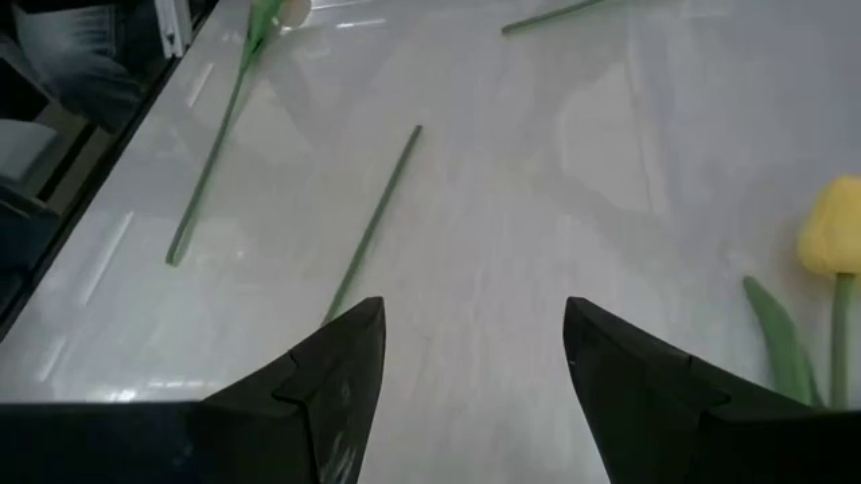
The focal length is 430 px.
Please give the horizontal and the vertical move that line up the jaws with the yellow tulip @ (833, 225). -> right: 0.152 metres and up: 0.002 metres
Give me the range from the camera to the yellow tulip @ (833, 225). -> approx. 0.176 metres
